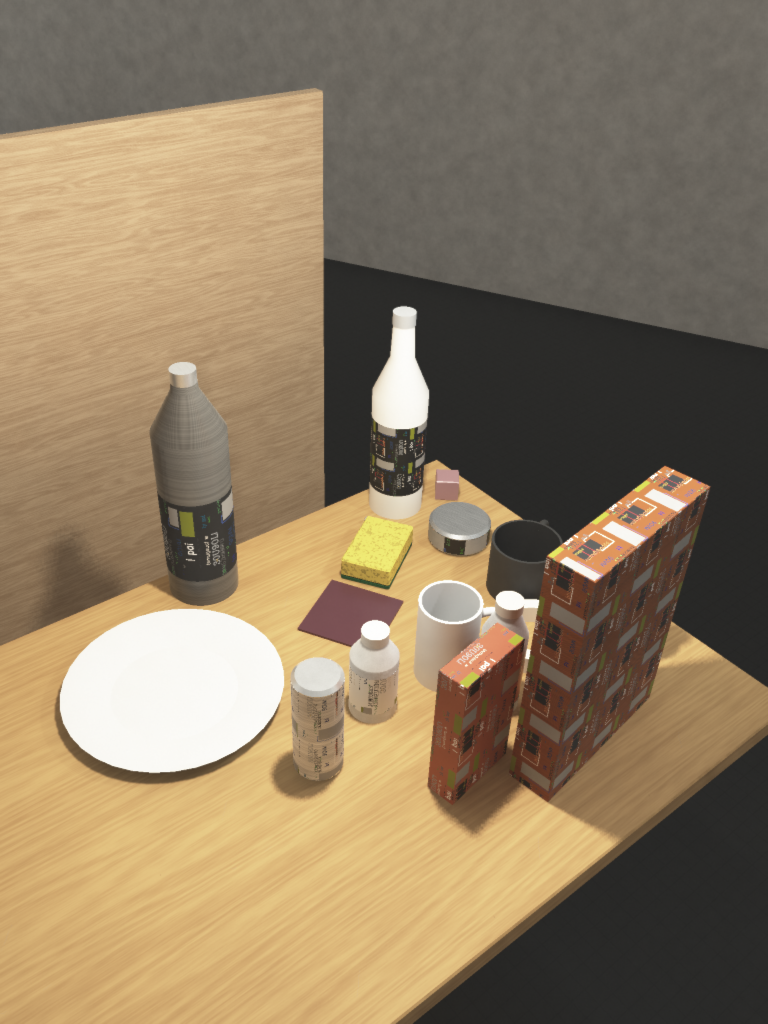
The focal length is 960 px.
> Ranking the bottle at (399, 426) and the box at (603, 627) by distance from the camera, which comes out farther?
The bottle
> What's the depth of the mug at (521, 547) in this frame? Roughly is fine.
1.27 meters
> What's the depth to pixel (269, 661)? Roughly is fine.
1.11 meters
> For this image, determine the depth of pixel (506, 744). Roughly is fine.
1.02 meters
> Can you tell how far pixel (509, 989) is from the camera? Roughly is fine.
1.70 meters
